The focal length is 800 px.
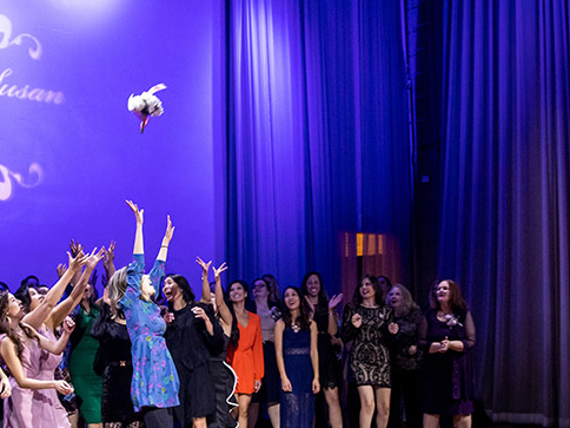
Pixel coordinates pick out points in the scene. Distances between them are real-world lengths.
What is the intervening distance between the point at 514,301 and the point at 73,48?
218 inches

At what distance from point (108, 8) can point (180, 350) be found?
3850 mm

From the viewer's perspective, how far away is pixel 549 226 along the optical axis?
8.97 m

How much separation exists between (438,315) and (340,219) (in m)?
3.06

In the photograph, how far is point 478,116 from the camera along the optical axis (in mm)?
9722

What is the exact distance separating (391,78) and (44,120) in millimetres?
5067

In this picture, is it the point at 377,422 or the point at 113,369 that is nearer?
the point at 113,369

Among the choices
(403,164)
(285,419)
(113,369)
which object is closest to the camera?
(113,369)

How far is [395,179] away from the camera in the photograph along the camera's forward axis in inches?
412

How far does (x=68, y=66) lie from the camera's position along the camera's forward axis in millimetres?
7444

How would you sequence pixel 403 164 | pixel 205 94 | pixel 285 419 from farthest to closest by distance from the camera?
pixel 403 164 → pixel 205 94 → pixel 285 419

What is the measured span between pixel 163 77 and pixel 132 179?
1.17 m

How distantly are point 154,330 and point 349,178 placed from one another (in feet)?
17.8

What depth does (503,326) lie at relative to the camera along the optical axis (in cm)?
924

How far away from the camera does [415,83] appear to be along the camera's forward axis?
10.8 meters

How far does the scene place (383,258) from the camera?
33.1 ft

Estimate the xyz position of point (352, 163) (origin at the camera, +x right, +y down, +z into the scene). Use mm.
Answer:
(823, -617, 9929)

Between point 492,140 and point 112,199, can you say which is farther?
point 492,140

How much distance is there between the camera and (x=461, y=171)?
9.88 meters

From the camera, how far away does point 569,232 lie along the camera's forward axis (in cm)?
888

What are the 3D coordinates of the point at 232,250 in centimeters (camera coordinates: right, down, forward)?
(-57, 39, 853)

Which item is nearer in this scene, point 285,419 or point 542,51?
point 285,419

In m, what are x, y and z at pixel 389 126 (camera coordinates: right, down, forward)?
(1.34, -1.12, 10.52)
